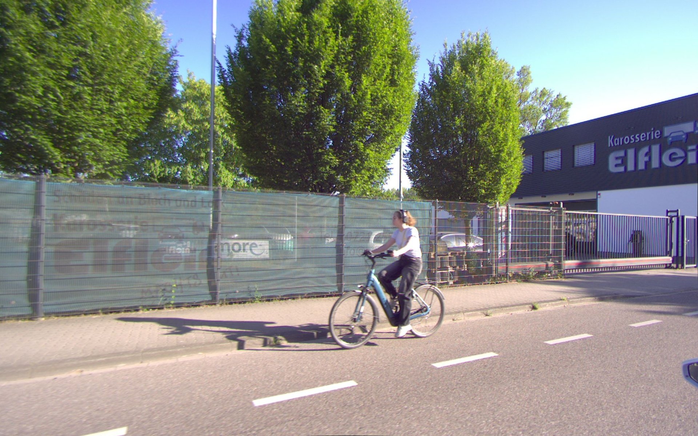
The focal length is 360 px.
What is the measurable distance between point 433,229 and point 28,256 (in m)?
6.05

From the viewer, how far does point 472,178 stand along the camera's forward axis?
978 cm

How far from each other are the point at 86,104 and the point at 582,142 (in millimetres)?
26011

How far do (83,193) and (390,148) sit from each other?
20.0ft

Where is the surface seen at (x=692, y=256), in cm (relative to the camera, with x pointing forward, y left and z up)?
(1502, -1432, -144)

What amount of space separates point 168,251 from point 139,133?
106 inches

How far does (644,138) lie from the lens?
1993 cm

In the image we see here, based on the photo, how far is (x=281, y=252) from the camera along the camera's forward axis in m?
7.06

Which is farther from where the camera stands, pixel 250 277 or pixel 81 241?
pixel 250 277

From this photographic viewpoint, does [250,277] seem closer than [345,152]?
Yes

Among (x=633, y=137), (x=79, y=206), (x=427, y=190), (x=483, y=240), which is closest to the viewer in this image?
(x=79, y=206)

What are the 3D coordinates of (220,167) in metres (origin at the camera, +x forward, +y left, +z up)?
(34.08, 12.46, 4.87)

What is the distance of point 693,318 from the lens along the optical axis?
6338mm

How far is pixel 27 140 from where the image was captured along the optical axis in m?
5.79

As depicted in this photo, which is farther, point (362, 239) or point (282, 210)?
point (362, 239)

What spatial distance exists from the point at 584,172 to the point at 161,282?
24802 mm

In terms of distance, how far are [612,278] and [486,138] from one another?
589cm

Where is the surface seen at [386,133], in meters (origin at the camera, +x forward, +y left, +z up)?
(7.57, -0.74, 1.77)

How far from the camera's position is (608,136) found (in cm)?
2155

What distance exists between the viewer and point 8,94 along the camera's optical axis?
5292 millimetres

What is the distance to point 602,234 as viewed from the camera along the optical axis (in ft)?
71.6

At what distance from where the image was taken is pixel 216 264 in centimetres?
655

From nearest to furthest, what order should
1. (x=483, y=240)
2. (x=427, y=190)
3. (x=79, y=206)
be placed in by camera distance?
1. (x=79, y=206)
2. (x=483, y=240)
3. (x=427, y=190)
